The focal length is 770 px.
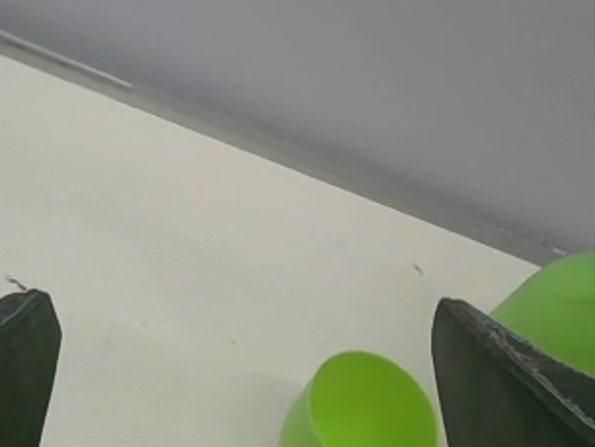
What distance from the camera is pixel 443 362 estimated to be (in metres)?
0.14

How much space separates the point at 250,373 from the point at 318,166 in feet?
0.92

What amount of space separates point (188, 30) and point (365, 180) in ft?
0.81

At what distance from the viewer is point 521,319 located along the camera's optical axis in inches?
18.10

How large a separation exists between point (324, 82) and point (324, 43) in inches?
1.78

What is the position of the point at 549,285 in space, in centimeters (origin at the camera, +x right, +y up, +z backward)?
(14.6, -3.6, -44.9)

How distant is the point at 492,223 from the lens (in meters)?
0.86

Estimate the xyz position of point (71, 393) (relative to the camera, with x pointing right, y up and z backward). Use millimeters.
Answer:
(-168, -126, -559)

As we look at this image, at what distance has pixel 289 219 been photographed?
0.75 meters

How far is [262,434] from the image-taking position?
59.7 cm

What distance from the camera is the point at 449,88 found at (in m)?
0.75

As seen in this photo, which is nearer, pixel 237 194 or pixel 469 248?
pixel 237 194

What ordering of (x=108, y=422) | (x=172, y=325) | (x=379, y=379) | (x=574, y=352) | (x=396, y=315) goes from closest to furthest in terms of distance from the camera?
(x=574, y=352) → (x=379, y=379) → (x=108, y=422) → (x=172, y=325) → (x=396, y=315)

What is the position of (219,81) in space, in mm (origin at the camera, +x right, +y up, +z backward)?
(-81, 147, -786)

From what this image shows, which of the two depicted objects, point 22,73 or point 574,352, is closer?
point 574,352

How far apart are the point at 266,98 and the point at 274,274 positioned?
19.7cm

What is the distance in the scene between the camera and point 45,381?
141 millimetres

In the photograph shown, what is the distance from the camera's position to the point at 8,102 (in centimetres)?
71.8

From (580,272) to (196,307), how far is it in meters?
0.33

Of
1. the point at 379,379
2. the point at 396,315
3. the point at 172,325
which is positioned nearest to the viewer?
the point at 379,379

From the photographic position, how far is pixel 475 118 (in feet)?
2.52

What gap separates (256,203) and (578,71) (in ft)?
1.06

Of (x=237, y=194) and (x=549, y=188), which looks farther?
(x=549, y=188)
